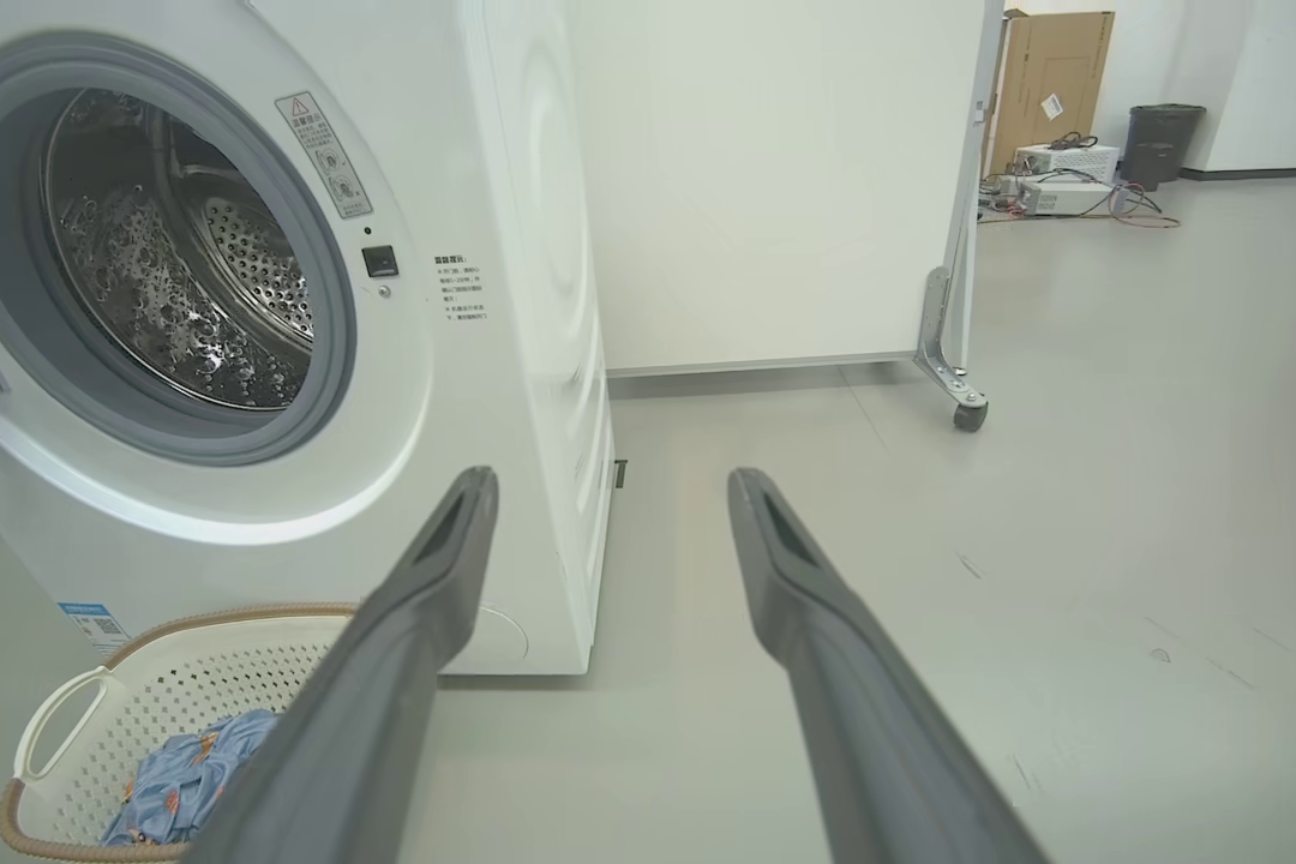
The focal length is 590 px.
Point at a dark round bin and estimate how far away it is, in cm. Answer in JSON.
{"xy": [1159, 138], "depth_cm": 224.3}
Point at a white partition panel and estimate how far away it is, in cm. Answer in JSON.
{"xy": [769, 179], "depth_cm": 95.1}
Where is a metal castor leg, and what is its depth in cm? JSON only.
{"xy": [951, 372], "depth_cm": 102.6}
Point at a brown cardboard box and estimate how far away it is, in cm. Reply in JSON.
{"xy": [1060, 60], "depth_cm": 235.0}
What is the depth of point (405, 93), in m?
0.348
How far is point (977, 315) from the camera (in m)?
1.368
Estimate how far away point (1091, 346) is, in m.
1.166
